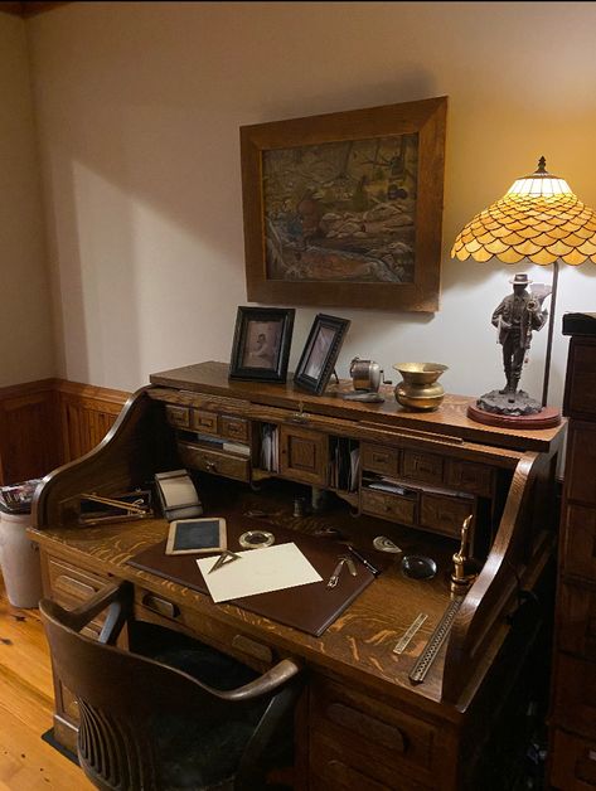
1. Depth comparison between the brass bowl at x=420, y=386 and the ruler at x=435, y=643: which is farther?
The brass bowl.
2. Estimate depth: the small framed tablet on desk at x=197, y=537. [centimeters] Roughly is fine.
266 cm.
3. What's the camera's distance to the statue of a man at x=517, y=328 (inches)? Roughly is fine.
95 in.
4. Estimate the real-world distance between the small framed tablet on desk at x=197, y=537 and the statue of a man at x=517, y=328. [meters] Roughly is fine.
1.11 m.
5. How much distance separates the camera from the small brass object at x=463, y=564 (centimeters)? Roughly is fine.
238 cm.
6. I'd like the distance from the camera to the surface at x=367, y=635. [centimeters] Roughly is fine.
221 cm.
